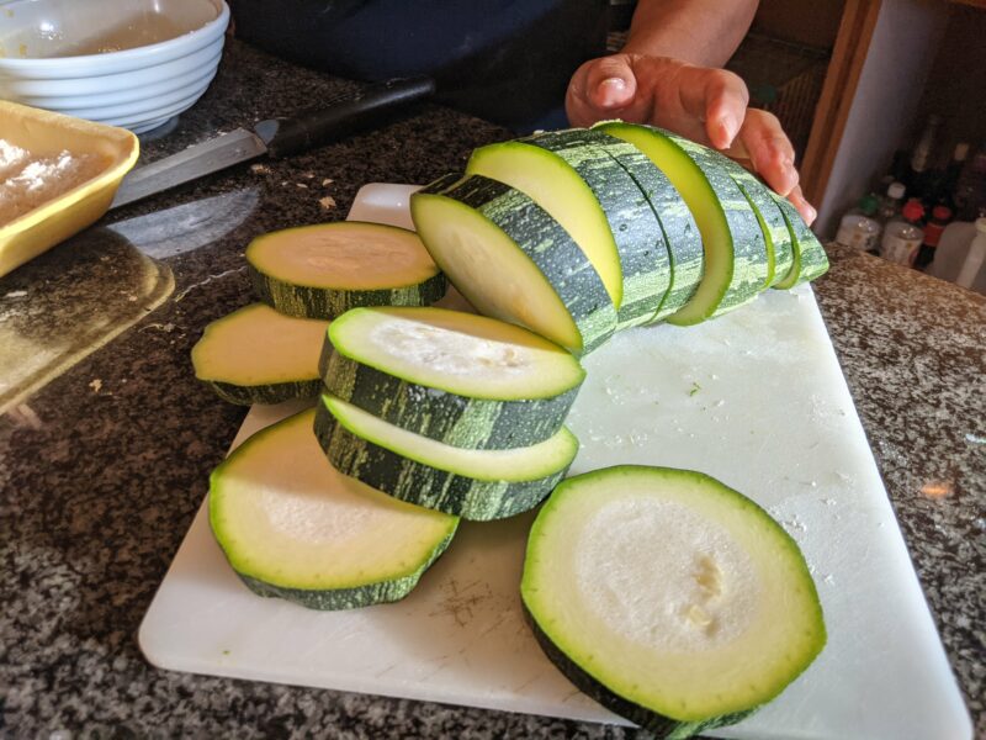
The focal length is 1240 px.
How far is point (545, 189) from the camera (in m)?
0.53
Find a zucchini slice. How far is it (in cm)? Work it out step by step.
Position in the image: (451, 376)
Edge pixels: (325, 349), (574, 398)
Size in pixels = √((574 − 325)² + (398 − 349)²) = 254 px
Real size ≈ 9.6 cm
Distance = focal length × real size / size in pixels = 1240 × 9.6 / 254 = 46.9 cm
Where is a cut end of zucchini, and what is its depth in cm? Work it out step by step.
Position in the image: (669, 595)
Edge pixels: (534, 526), (805, 666)
Size in pixels = √((805 − 534)² + (666 − 526)²) = 305 px
Real size ≈ 10.8 cm
Distance = focal length × real size / size in pixels = 1240 × 10.8 / 305 = 43.9 cm
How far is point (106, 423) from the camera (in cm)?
52.7
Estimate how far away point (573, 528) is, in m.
0.45
